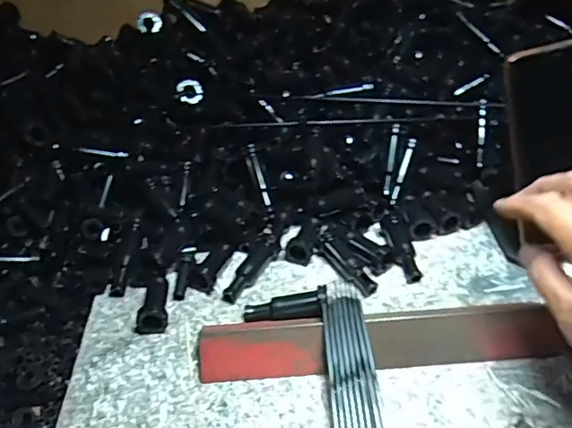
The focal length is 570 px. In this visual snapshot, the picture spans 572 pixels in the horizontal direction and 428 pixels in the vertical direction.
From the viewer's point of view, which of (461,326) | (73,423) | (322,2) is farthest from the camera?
(322,2)

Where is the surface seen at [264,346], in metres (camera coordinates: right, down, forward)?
(-0.016, 0.095, 0.408)

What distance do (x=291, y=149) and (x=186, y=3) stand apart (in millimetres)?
260

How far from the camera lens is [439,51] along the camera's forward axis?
1.965ft

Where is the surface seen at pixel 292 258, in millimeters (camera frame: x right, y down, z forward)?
(6, 39, 493)

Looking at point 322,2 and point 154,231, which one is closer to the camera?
point 154,231

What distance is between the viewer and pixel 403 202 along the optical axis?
1.753 ft

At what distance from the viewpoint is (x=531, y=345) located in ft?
1.357

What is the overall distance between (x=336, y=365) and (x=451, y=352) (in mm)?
102

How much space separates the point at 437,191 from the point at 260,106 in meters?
0.190

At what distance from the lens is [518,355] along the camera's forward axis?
0.415 meters

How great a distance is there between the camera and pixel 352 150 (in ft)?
1.757

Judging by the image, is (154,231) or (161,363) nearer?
(161,363)

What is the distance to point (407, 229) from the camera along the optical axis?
0.496m

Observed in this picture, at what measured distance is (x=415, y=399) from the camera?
39.2 cm

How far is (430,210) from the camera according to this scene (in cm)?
53.3

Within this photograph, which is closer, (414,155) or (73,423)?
(73,423)

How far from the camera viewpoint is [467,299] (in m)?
0.458

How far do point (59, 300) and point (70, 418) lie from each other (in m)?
0.122

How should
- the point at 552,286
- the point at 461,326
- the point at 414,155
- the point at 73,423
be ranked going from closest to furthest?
the point at 552,286
the point at 73,423
the point at 461,326
the point at 414,155

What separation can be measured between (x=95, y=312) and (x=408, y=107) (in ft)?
1.109

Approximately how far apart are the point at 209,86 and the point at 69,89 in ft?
0.539

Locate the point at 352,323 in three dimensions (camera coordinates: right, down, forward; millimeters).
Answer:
(48, 78, 406)
